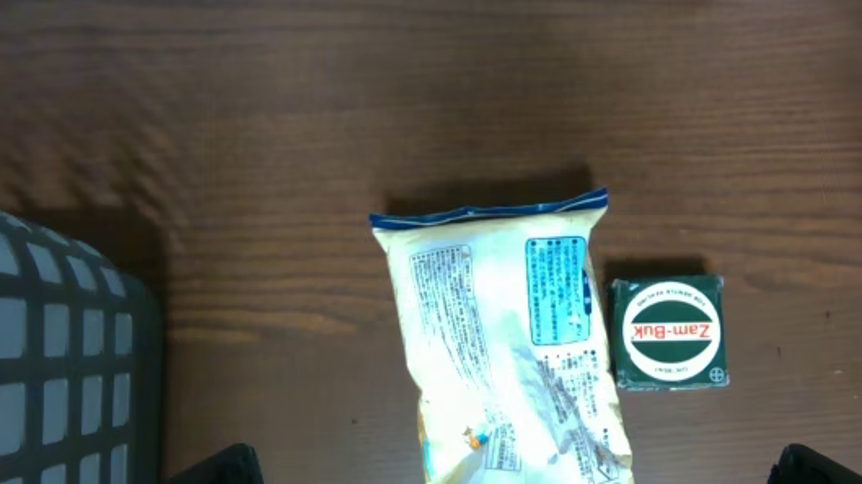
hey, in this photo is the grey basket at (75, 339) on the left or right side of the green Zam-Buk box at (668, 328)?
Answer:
left
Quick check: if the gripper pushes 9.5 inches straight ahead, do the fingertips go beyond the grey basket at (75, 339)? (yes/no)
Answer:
yes
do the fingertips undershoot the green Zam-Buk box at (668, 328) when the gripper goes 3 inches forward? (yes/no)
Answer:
yes
